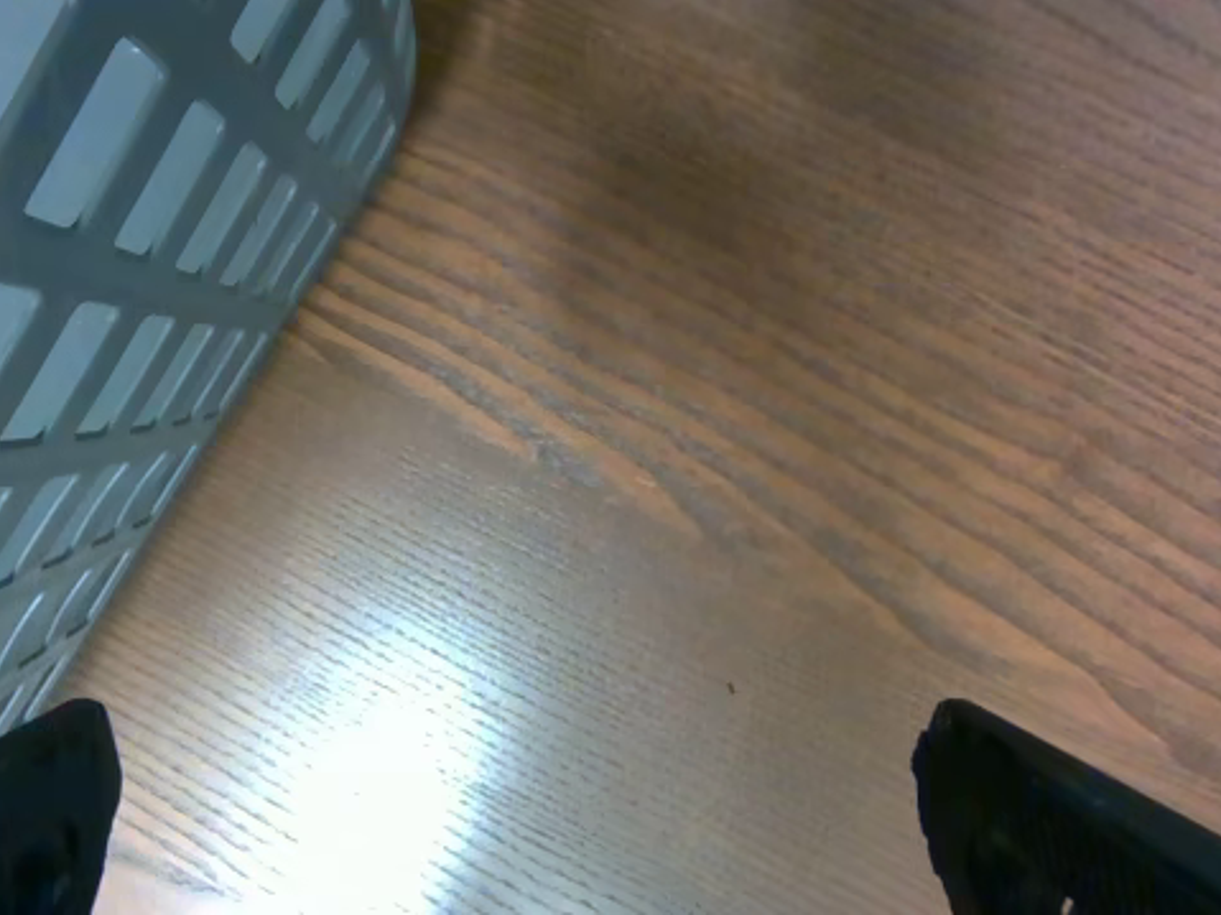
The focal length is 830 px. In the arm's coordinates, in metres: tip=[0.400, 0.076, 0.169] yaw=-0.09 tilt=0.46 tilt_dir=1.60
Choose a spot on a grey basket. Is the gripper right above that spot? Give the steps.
Grey basket: pixel (29, 187)
Where the gripper would land: (537, 558)
Offset right in the picture: about -0.061 m
Offset up in the picture: about 0.067 m
Picture right, in the arm's axes = (cos(yaw), sin(yaw)) = (cos(-0.09), sin(-0.09)) = (0.996, -0.090)
Picture up, in the arm's axes = (-sin(yaw), cos(yaw)) = (0.090, 0.996)
Move = offset right * picture right + offset up * picture up = -0.061 * (0.996, -0.090) + 0.067 * (0.090, 0.996) = (-0.055, 0.072) m
New position = tip + move = (0.400, 0.076) + (-0.055, 0.072) = (0.345, 0.148) m
Length of the move = sqrt((-0.055)^2 + 0.072^2) = 0.091 m
Lined up (within 0.02 m)? 0.091 >= 0.02, so no
